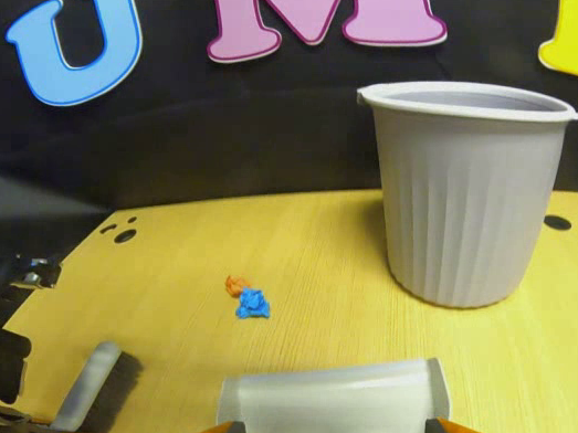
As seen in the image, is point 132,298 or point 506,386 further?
point 132,298

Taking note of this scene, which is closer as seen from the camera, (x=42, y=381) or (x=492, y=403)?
(x=492, y=403)

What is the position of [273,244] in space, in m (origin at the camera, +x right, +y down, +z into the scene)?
(-0.024, 0.049, 0.546)

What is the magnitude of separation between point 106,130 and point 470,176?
25.08 inches

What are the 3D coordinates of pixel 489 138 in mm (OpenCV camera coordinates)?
(154, -77, 243)

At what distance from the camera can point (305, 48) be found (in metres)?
0.485

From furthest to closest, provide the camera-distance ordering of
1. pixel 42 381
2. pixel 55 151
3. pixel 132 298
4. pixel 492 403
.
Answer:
pixel 55 151, pixel 132 298, pixel 42 381, pixel 492 403

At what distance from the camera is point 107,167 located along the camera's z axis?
0.677 meters

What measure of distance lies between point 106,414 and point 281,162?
1.699 ft

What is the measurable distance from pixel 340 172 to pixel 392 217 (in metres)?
0.270

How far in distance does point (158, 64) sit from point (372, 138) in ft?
1.290

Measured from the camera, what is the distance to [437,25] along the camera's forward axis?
1.382ft

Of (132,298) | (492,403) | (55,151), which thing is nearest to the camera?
(492,403)

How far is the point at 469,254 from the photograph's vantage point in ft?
1.011

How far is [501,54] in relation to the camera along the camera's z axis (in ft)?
1.385

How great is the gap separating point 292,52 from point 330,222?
12.66 inches

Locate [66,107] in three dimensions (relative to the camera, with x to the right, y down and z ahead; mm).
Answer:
(-445, -267, 574)

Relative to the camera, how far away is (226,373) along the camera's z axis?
0.328 meters

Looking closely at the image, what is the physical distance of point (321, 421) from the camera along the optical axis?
0.825ft

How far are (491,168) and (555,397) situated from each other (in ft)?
0.816

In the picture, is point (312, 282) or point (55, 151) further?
point (55, 151)

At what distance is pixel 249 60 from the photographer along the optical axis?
0.509m

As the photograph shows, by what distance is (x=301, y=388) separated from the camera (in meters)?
0.286
